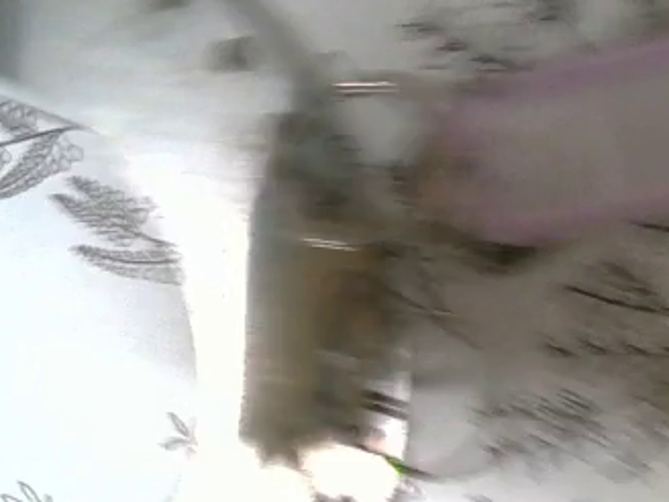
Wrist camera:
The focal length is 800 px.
### The spot at (496,370) and the spot at (327,221): distance in centimetres?
3.2

### How far does the camera sit from the spot at (382,209) in centimetres?
10.9

### The spot at (253,182) is how far from the camera in centimetres?
11.2

### camera to the spot at (262,90) distance pls
[centimetres]
10.8

